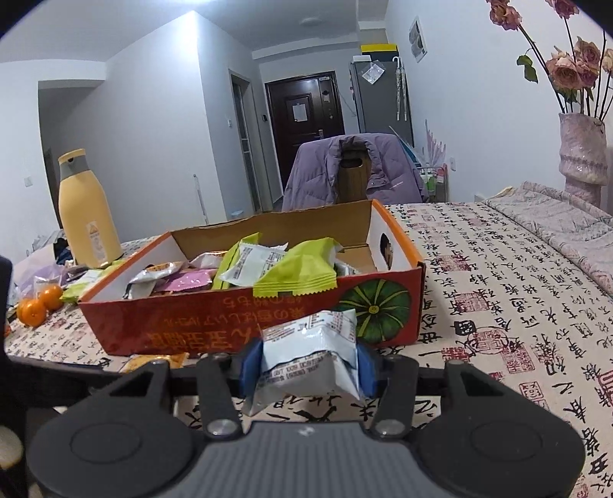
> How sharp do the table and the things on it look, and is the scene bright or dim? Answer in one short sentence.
The table and the things on it look fairly sharp, and the scene is brightly lit.
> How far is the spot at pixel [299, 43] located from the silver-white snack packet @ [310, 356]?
approx. 490 centimetres
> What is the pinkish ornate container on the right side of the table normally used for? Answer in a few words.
Holding flowers
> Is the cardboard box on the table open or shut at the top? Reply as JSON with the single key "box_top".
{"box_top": "open"}
